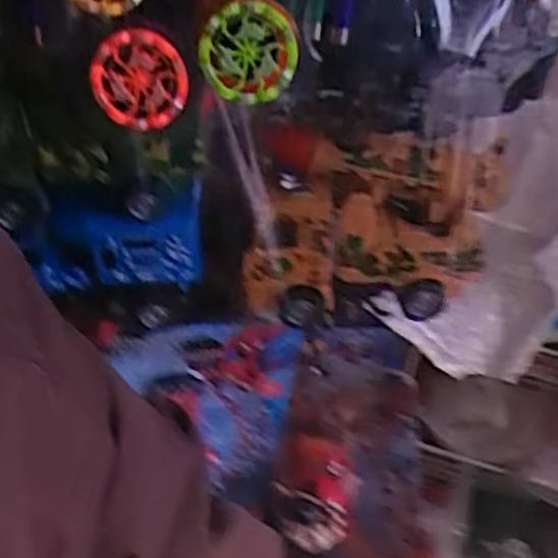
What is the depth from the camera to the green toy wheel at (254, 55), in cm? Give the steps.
Edge pixels: (248, 0), (248, 104)
True size across the view ≈ 4.7 cm
Apparent size = 104 − 0 = 104 px
Focal length ≈ 760 px
Distance from the camera = focal length × true size / apparent size = 760 × 4.7 / 104 = 34.3 cm
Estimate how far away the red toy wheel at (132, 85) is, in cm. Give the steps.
Edge pixels: (138, 26), (138, 131)
True size across the view ≈ 4.6 cm
Apparent size = 131 − 26 = 105 px
Distance from the camera = focal length × true size / apparent size = 760 × 4.6 / 105 = 33.3 cm
